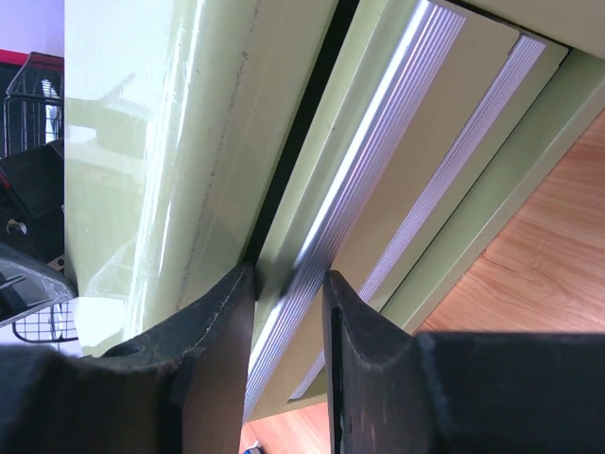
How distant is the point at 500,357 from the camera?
1.31 inches

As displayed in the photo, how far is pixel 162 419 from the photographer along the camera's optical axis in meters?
0.06

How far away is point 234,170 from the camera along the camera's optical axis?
0.381ft

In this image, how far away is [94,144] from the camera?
17.9 centimetres

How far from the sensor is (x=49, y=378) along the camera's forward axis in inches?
1.41

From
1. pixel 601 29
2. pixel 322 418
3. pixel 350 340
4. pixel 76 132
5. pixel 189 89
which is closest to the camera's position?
pixel 350 340

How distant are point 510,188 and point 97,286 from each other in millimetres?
211

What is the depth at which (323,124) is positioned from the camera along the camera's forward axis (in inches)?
4.27

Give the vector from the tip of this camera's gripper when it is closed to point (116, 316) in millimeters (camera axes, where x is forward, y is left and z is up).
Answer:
(33, 78, -23)

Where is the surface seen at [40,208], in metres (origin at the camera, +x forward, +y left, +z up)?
(0.321, 0.208, 0.015)

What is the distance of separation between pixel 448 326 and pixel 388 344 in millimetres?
189

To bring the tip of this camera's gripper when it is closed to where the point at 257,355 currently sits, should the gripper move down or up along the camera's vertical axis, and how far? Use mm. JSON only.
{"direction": "down", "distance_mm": 34}

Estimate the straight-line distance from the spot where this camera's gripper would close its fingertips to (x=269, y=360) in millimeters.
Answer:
43

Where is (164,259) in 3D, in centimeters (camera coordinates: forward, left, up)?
(13.3, 4.5, -1.1)

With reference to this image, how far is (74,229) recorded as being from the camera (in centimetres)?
24.3

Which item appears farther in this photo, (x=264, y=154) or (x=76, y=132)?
(x=76, y=132)

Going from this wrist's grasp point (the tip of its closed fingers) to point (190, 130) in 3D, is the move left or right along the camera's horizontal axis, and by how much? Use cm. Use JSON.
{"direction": "left", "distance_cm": 2.4}

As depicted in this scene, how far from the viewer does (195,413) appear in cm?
6.8

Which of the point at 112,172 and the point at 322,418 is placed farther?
the point at 322,418

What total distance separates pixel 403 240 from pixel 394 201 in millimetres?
32

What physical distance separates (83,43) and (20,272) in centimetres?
16.1

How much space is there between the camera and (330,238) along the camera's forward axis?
0.13 meters

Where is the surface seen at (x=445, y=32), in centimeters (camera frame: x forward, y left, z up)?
(9.6, -3.4, 4.7)

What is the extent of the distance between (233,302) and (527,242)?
0.544 feet

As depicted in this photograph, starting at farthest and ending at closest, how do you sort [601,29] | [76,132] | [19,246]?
[19,246], [76,132], [601,29]

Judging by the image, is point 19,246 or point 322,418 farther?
point 322,418

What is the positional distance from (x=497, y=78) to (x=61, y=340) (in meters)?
0.57
